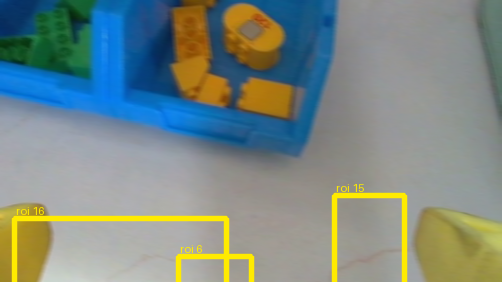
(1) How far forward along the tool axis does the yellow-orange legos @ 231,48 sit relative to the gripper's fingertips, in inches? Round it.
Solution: 10 in
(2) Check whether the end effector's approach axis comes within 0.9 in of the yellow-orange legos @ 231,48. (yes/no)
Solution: no
